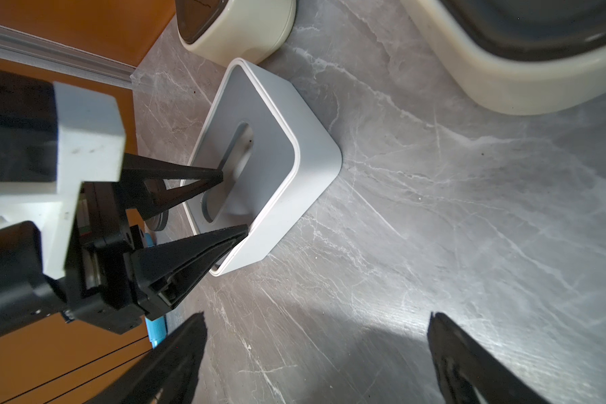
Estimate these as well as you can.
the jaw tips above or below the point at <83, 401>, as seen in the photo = above
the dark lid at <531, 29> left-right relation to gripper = right
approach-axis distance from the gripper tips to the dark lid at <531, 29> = 1.3 inches
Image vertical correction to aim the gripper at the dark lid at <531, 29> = up
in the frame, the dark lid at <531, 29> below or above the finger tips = above
